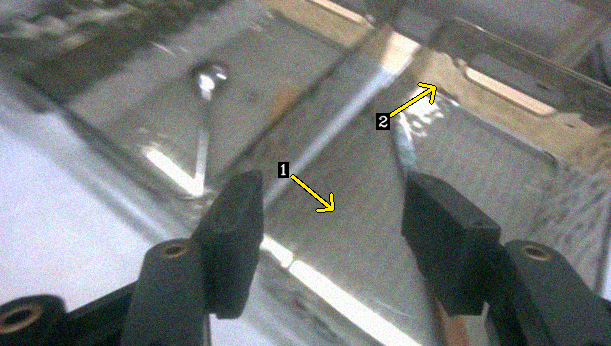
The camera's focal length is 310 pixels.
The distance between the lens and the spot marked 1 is 24 centimetres.
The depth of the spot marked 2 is 32 centimetres.
